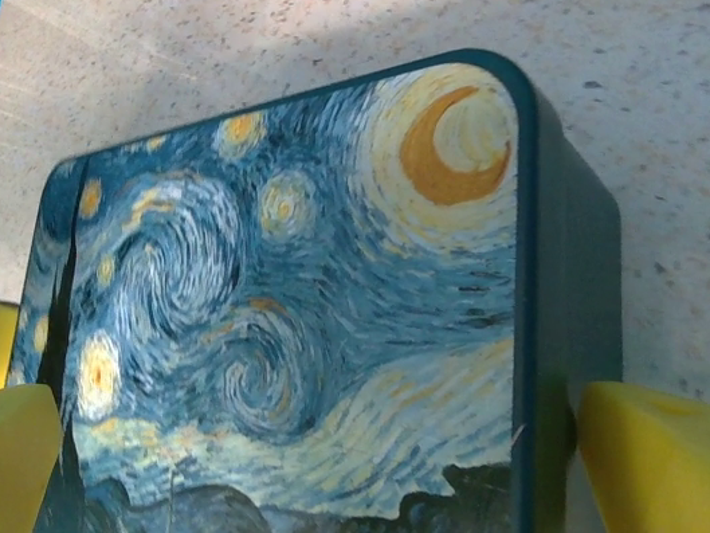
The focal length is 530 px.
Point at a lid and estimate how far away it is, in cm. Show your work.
Location: (305, 292)
Endpoints: (260, 110), (271, 506)
Size in pixels = √((271 - 260)² + (506 - 110)²) = 396 px
Real size ≈ 8.0 cm
Depth = focal length × real size / size in pixels = 530 × 8.0 / 396 = 10.7 cm
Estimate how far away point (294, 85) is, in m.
0.228
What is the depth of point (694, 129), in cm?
12.9
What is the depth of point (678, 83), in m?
0.133
